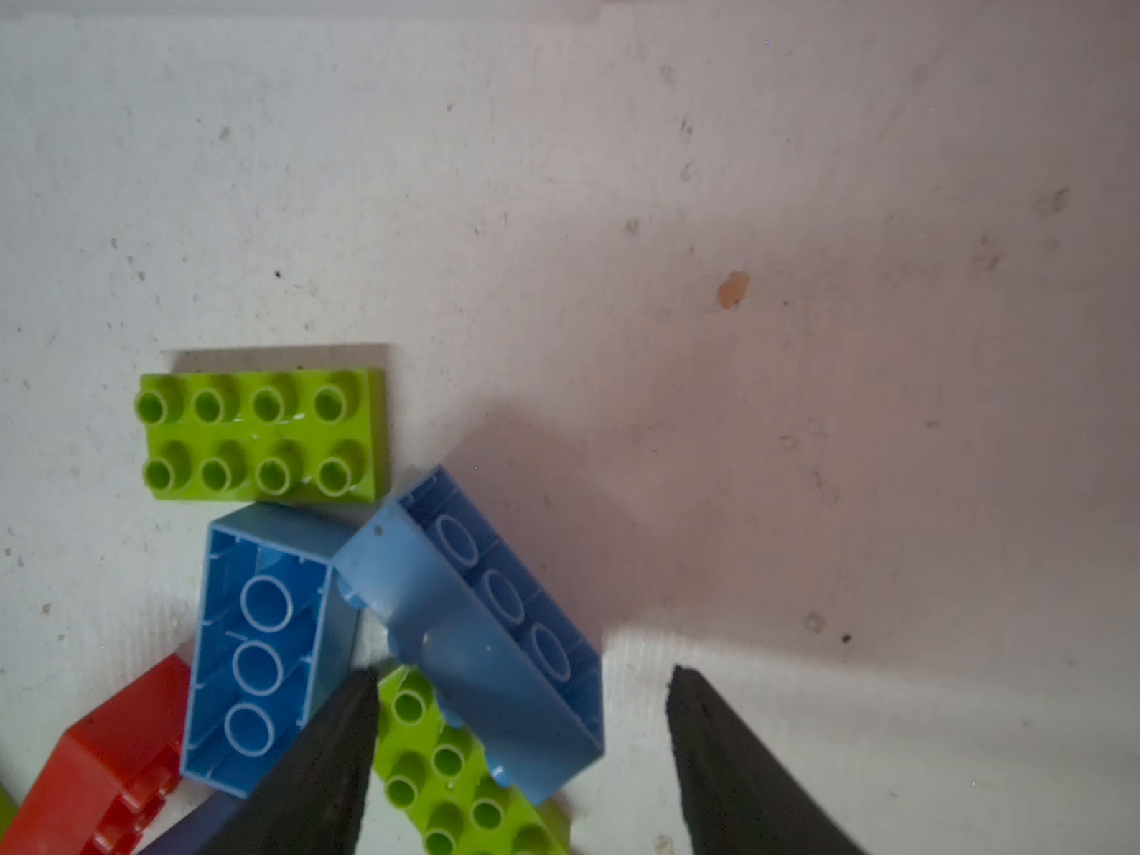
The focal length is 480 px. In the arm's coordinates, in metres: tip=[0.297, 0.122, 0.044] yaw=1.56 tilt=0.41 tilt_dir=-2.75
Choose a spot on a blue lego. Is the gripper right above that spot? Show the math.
Blue lego: pixel (507, 662)
Where the gripper would land: (514, 685)
Gap right in the image ≈ -0.002 m
Gap up in the image ≈ 0.004 m
Image right, in the arm's axes = (cos(yaw), sin(yaw)) = (cos(1.56), sin(1.56)) = (0.011, 1.000)
Image up, in the arm's axes = (-sin(yaw), cos(yaw)) = (-1.000, 0.011)
Move = gap right × image right + gap up × image up = -0.002 × (0.011, 1.000) + 0.004 × (-1.000, 0.011) = (-0.004, -0.002) m
Target = tip + move = (0.297, 0.122) + (-0.004, -0.002) = (0.293, 0.120) m
Length of the move = √((-0.004)² + (-0.002)²) = 0.004 m
Lined up (within 0.02 m)? 0.004 < 0.02, so yes
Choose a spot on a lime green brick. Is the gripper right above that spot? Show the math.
Lime green brick: pixel (469, 817)
Where the gripper would land: (514, 685)
Gap right in the image ≈ -0.016 m
Gap up in the image ≈ -0.050 m
Image right, in the arm's axes = (cos(yaw), sin(yaw)) = (cos(1.56), sin(1.56)) = (0.011, 1.000)
Image up, in the arm's axes = (-sin(yaw), cos(yaw)) = (-1.000, 0.011)
Move = gap right × image right + gap up × image up = -0.016 × (0.011, 1.000) + (-0.050) × (-1.000, 0.011) = (0.050, -0.017) m
Target = tip + move = (0.297, 0.122) + (0.050, -0.017) = (0.347, 0.105) m
Length of the move = √(0.050² + (-0.017)²) = 0.053 m
Lined up (within 0.02 m)? 0.053 ≥ 0.02, so no
